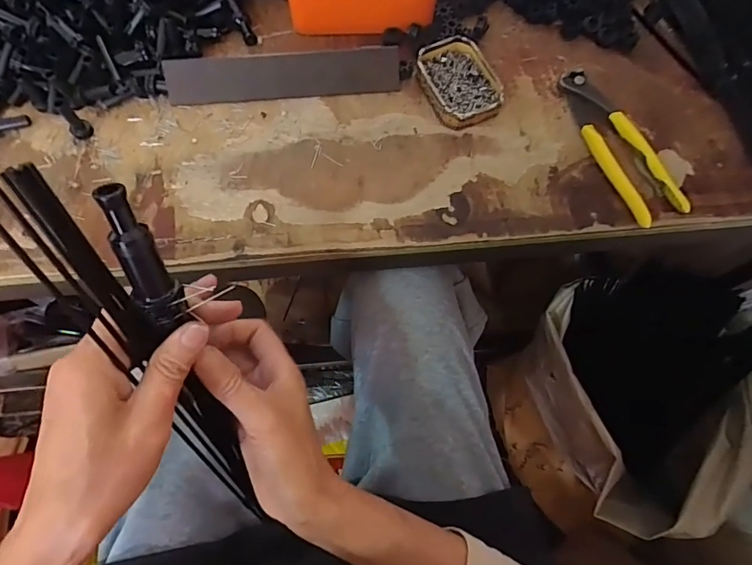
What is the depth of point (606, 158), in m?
0.40
